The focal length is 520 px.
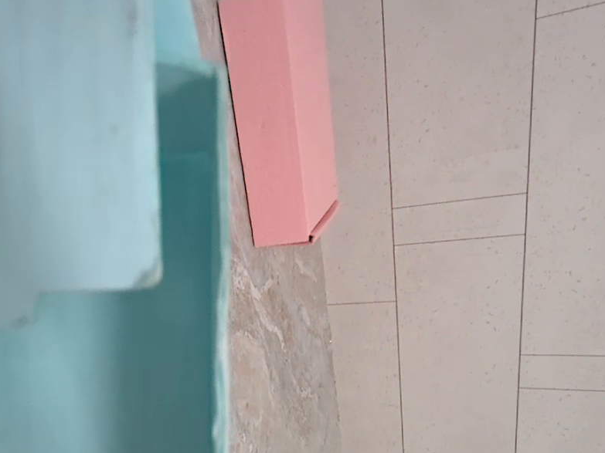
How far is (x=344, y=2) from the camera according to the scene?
56.3cm

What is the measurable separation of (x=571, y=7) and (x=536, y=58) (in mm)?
39

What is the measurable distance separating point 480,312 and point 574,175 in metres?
0.146

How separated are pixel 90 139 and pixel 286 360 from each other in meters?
0.405

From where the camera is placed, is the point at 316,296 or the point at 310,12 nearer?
the point at 310,12

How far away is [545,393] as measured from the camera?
0.602 meters

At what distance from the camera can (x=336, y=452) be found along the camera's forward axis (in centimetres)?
60.3

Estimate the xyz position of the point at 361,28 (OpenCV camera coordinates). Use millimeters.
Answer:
(47, -167, 564)

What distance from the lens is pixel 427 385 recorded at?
0.628m

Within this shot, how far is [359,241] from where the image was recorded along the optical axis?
1.998 feet

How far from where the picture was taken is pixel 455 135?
0.568 metres

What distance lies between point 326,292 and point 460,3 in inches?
11.21

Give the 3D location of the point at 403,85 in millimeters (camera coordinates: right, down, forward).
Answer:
(89, -118, 568)

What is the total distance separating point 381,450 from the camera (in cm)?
66.0

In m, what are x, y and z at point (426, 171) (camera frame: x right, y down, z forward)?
(0.117, -0.043, 0.581)

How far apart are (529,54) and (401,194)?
0.489 feet

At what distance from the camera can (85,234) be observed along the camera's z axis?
5.8 centimetres

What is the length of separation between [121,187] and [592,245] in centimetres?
58.1

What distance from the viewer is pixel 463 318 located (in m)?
0.604
